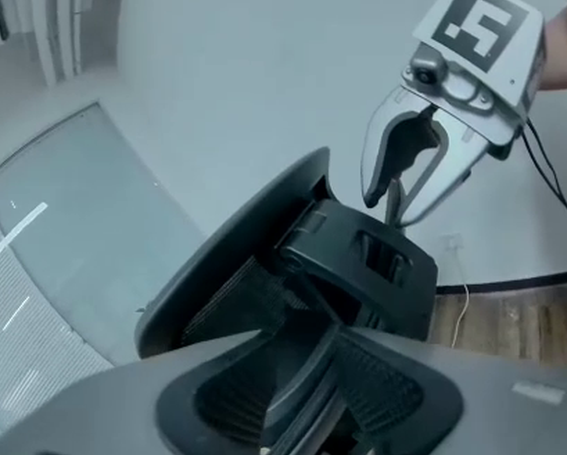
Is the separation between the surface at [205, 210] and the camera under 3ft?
no
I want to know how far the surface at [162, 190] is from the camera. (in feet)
4.9ft
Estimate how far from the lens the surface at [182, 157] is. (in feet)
4.8ft
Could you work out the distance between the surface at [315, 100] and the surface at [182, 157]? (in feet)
3.7ft
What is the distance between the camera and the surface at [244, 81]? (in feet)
2.8ft
